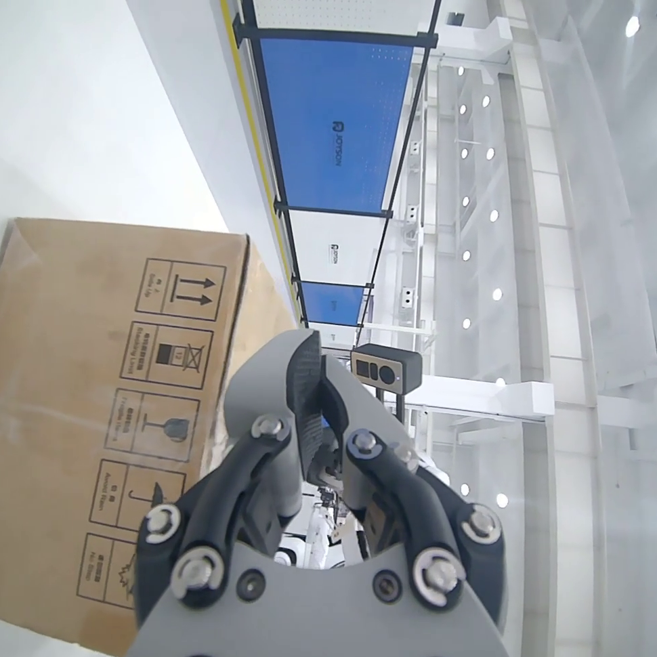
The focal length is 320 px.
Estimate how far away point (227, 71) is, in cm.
175.0
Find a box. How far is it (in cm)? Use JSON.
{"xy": [111, 338], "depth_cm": 18.5}
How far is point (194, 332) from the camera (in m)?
0.183
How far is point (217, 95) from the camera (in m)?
1.675
